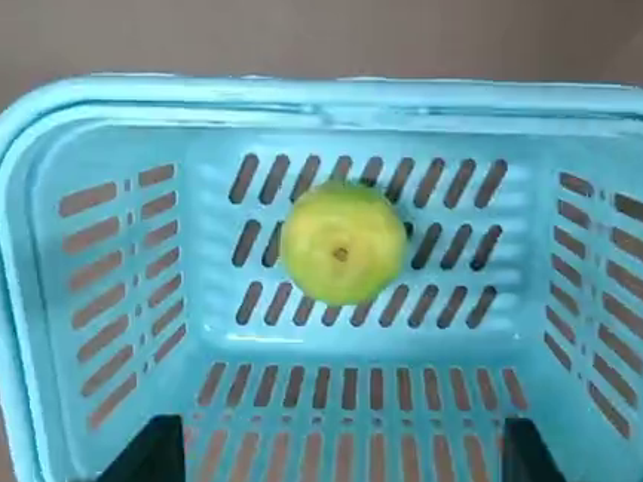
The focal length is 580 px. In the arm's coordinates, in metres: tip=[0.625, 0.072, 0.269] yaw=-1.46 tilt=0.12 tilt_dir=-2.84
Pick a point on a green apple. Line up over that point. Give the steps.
Green apple: pixel (342, 230)
Going straight down, the gripper lands at: (361, 244)
Gap right in the picture ≈ -0.012 m
Gap up in the picture ≈ 0.008 m
Picture right, in the arm's axes = (cos(yaw), sin(yaw)) = (cos(-1.46), sin(-1.46)) = (0.111, -0.994)
Picture up, in the arm's axes = (-sin(yaw), cos(yaw)) = (0.994, 0.111)
Move = gap right × picture right + gap up × picture up = -0.012 × (0.111, -0.994) + 0.008 × (0.994, 0.111) = (0.007, 0.013) m
Goal = tip + move = (0.625, 0.072) + (0.007, 0.013) = (0.632, 0.085) m
Distance to move = √(0.007² + 0.013²) = 0.015 m
Lined up to begin with (within 0.02 m)? 0.015 < 0.02, so yes
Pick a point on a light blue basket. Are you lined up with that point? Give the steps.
Light blue basket: pixel (576, 215)
Going straight down, the gripper lands at: (361, 244)
Gap right in the picture ≈ 0.136 m
Gap up in the picture ≈ 0.015 m
Picture right, in the arm's axes = (cos(yaw), sin(yaw)) = (cos(-1.46), sin(-1.46)) = (0.111, -0.994)
Picture up, in the arm's axes = (-sin(yaw), cos(yaw)) = (0.994, 0.111)
Move = gap right × picture right + gap up × picture up = 0.136 × (0.111, -0.994) + 0.015 × (0.994, 0.111) = (0.030, -0.134) m
Goal = tip + move = (0.625, 0.072) + (0.030, -0.134) = (0.655, -0.062) m
Distance to move = √(0.030² + (-0.134)²) = 0.137 m
Lined up (within 0.02 m)? 0.137 ≥ 0.02, so no
